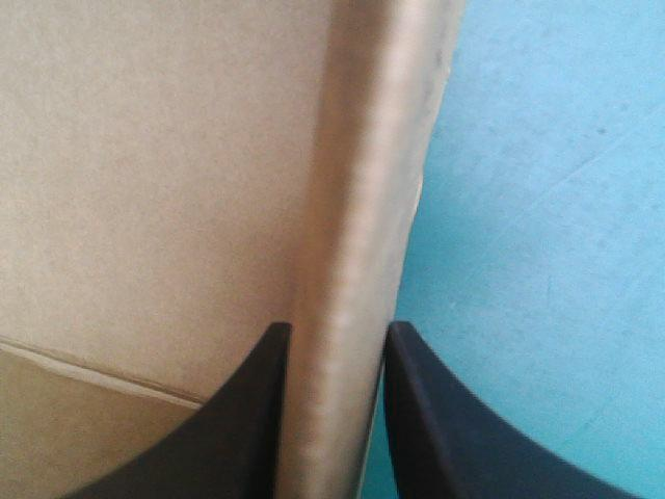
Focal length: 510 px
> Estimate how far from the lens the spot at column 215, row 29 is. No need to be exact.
around 6 in
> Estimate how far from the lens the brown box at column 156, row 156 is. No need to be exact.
around 7 in
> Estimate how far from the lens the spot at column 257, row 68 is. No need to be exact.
around 7 in
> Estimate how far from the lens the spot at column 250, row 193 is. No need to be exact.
around 7 in
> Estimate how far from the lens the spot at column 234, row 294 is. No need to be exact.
around 7 in
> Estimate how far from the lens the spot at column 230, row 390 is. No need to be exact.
around 3 in
